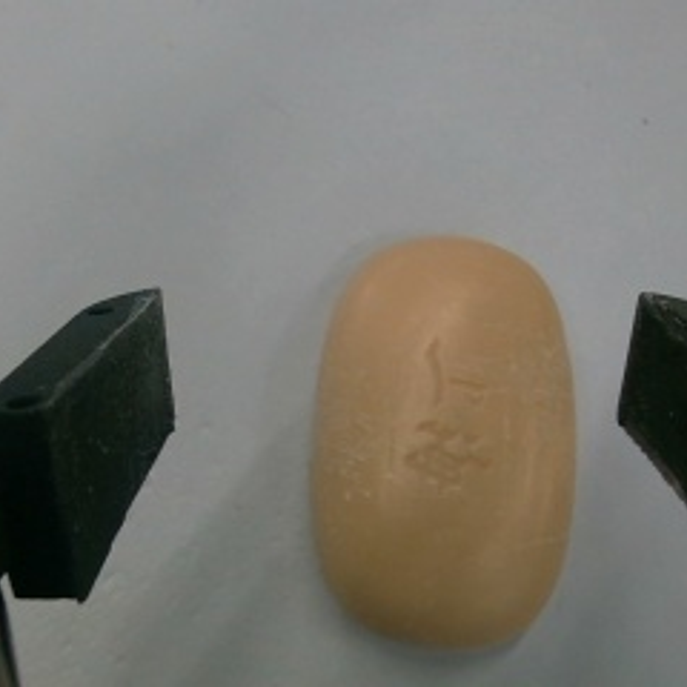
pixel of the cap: not found
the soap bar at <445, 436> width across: 5.7 centimetres
